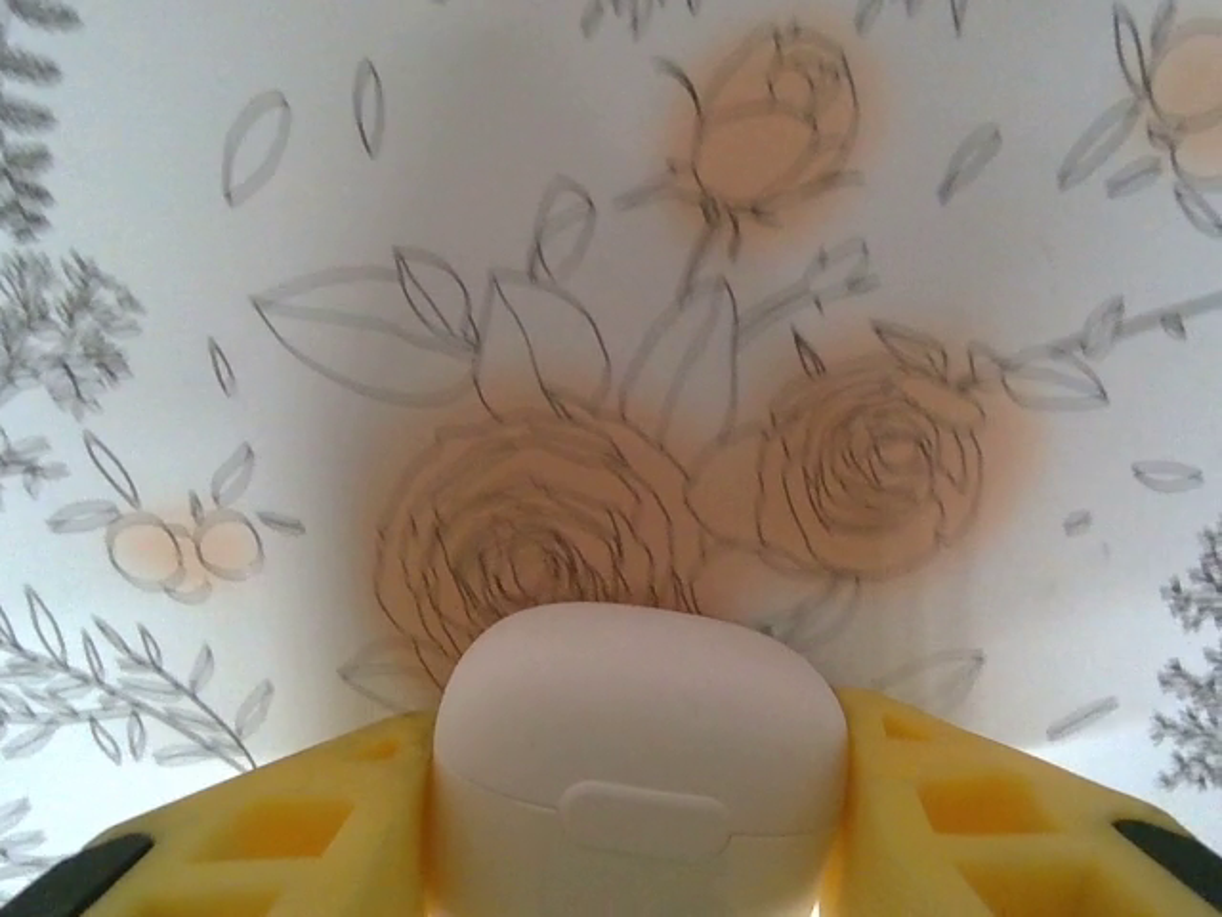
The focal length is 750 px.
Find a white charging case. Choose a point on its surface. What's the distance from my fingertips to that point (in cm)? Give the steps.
Where the fingertips would meet: pixel (626, 742), depth ≈ 9.3 cm
White charging case: pixel (638, 763), depth ≈ 7.3 cm
Ahead = object depth - fingertip depth = 7.3 - 9.3 = -2.0 cm
Right of the fingertips ≈ 0.1 cm
Down from the fingertips ≈ -0.6 cm
Straight-line distance = √(ahead² + right² + down²) = √((-2.0)² + 0.1² + (-0.6)²) = 2.1 cm
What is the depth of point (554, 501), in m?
0.089
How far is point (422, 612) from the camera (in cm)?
9.2
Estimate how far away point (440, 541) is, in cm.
9.0
